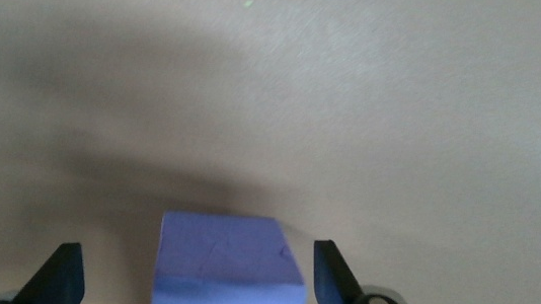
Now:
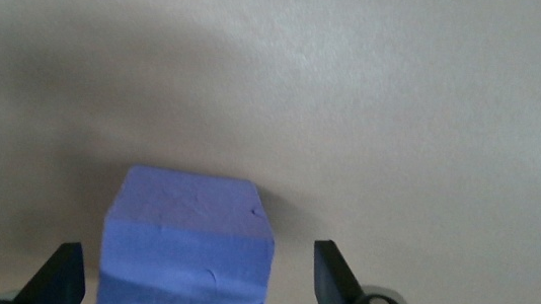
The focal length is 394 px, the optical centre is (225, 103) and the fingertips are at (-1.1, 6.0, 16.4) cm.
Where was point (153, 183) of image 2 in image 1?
[187, 232]
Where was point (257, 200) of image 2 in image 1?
[283, 239]
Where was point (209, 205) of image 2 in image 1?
[241, 250]
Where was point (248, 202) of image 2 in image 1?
[276, 243]
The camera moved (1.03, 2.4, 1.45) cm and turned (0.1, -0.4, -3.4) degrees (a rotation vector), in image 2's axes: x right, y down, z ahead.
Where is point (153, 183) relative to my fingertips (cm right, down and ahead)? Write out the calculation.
Same point in image 1: (187, 232)
Lens distortion: small
Corrected for the turn = (187, 232) rotated by (-0.1, 0.4, 3.4) degrees = (182, 230)
Shift in y = 230 - 183 = 47 px
Pixels from centre = 230 - 103 = 127 px
Depth = (focal length * move down - pixels from centre * move ahead) / shift = (394 * 2.4 - 127 * 1.45) / 47 = (945.6 - 184.15) / 47 = 761.45 / 47 = 16.2 cm
Right of the camera = (x - centre x) * depth / focal length = (153 - 225) * 16.2 / 394 = -3.0 cm
Down from the camera = (y - centre y) * depth / focal length = (183 - 103) * 16.2 / 394 = 3.3 cm
Offset = (right, down, depth) - fingertips = (-3.0, 3.3, 16.2) - (-1.1, 6.0, 16.4) = (-1.9, -2.7, -0.2) cm
Between the fingers? no
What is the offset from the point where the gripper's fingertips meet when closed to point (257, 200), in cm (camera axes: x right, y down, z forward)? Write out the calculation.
Same point in image 1: (283, 239)
Lens distortion: small
Corrected for the turn = (283, 239) rotated by (-0.1, 0.4, 3.4) degrees = (278, 243)
Shift in y = 243 - 200 = 43 px
Pixels from centre = 243 - 103 = 140 px
Depth = (focal length * move down - pixels from centre * move ahead) / shift = (394 * 2.4 - 140 * 1.45) / 43 = (945.6 - 203) / 43 = 742.6 / 43 = 17.3 cm
Right of the camera = (x - centre x) * depth / focal length = (257 - 225) * 17.3 / 394 = 1.4 cm
Down from the camera = (y - centre y) * depth / focal length = (200 - 103) * 17.3 / 394 = 4.3 cm
Offset = (right, down, depth) - fingertips = (1.4, 4.3, 17.3) - (-1.1, 6.0, 16.4) = (2.5, -1.7, 0.9) cm
Between the fingers? maybe
